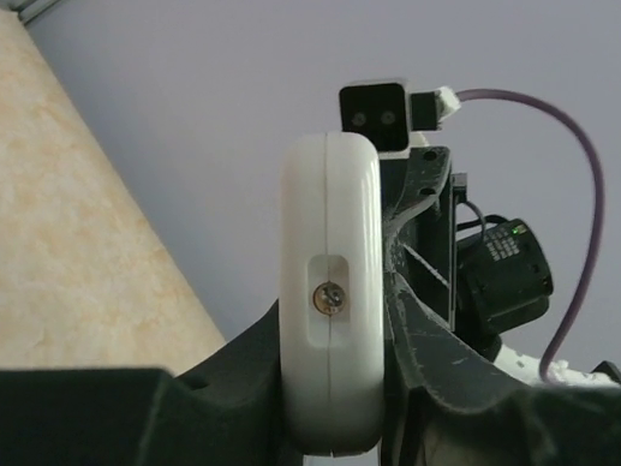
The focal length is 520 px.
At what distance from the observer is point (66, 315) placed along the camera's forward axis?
21.04 inches

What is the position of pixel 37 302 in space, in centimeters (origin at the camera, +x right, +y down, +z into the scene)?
(-25.7, 6.5, 51.0)

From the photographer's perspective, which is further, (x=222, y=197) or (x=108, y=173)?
(x=222, y=197)

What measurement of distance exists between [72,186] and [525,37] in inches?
24.74

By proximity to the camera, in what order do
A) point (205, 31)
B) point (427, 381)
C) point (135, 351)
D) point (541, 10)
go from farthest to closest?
1. point (205, 31)
2. point (541, 10)
3. point (135, 351)
4. point (427, 381)

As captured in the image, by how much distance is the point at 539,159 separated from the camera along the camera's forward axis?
0.727 metres

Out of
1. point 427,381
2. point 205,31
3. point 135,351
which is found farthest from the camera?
point 205,31

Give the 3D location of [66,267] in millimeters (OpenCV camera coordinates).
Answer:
(-257, 36, 569)

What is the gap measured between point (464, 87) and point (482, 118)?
0.052 metres

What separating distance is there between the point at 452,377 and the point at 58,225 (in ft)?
1.952

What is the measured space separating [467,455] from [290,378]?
43 millimetres

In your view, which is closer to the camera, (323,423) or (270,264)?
(323,423)

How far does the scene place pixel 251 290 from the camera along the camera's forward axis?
83.6 cm

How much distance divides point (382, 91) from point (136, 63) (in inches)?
23.38

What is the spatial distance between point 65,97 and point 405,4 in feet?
1.614

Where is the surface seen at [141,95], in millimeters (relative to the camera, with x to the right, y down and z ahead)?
(-254, -208, 793)

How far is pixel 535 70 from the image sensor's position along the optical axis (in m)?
0.702

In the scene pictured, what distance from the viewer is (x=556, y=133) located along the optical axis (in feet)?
2.348

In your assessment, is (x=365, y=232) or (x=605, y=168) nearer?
(x=365, y=232)

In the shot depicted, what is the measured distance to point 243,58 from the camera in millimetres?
759

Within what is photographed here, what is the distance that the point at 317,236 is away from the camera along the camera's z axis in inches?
3.27

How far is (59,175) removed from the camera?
2.091ft

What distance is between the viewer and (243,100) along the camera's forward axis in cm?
77.2
